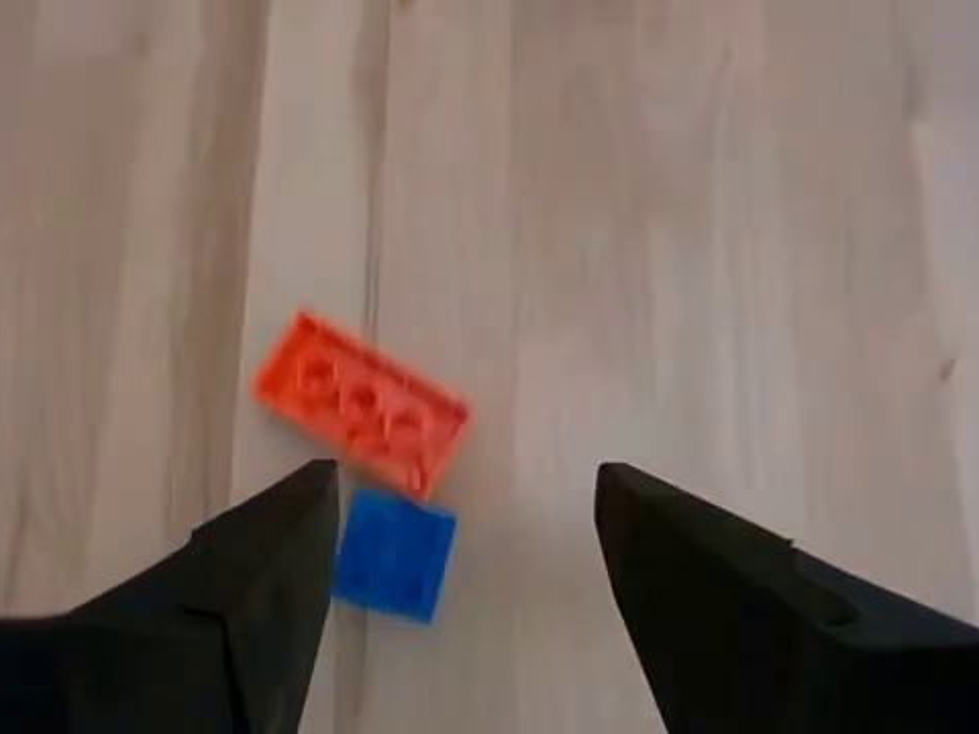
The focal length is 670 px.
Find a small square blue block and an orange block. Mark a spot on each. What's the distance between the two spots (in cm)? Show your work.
Small square blue block: pixel (396, 547), depth ≈ 19.6 cm
Orange block: pixel (337, 388), depth ≈ 20.6 cm
Offset across the image ≈ 5.0 cm
Depth offset = 20.6 - 19.6 = 1.0 cm
Distance = sqrt(offset across the image^2 + depth offset^2) = sqrt(5.0^2 + 1.0^2) = 5.1 cm
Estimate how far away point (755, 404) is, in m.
0.22
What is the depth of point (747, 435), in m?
0.22
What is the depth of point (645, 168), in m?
0.24
